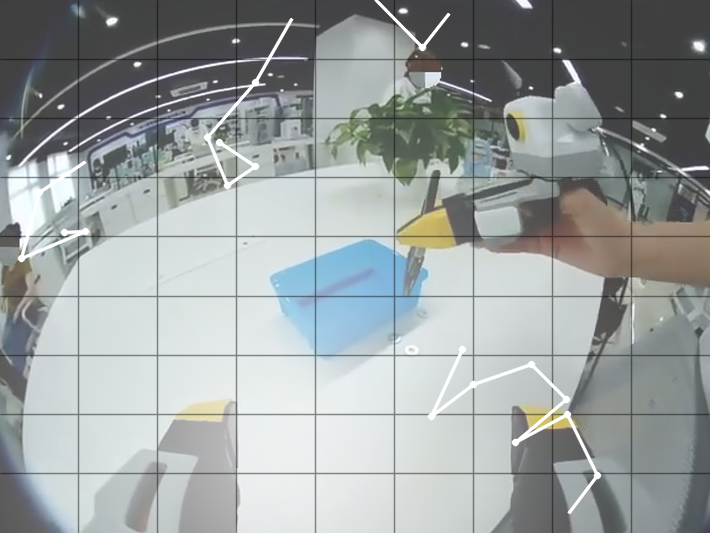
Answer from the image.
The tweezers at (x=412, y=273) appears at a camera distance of twenty-two centimetres.
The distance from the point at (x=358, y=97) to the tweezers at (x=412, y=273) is two hundred sixty-seven centimetres.
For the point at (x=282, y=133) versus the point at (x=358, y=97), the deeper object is the point at (x=282, y=133).
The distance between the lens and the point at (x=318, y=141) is two hundred fifty-two centimetres.
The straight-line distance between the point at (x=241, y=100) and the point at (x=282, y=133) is two hundred fifty-five centimetres.
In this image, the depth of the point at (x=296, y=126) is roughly two hundred sixty-eight centimetres.
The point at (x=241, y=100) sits three hundred ninety-six centimetres from the camera.
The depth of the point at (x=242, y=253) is forty-seven centimetres.
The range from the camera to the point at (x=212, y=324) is thirty-one centimetres.
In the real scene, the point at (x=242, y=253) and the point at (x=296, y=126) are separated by two hundred seventy-nine centimetres, point to point.
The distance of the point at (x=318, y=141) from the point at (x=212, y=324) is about two hundred sixty-three centimetres.
